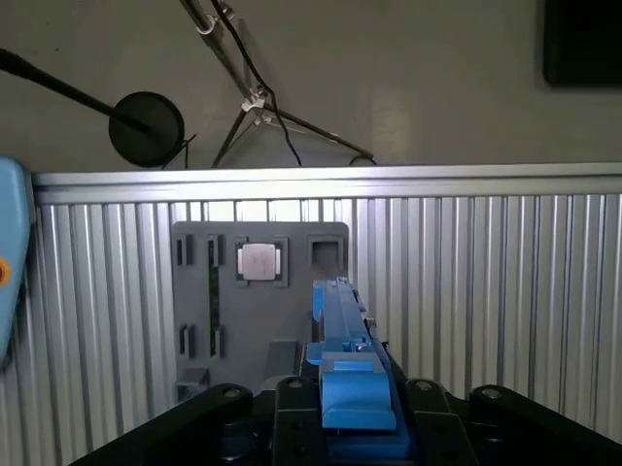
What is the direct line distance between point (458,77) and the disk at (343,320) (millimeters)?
about 1301 mm
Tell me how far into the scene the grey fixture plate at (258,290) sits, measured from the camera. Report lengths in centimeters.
about 45.1 cm
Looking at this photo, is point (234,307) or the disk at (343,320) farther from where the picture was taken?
point (234,307)
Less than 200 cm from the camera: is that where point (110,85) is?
yes
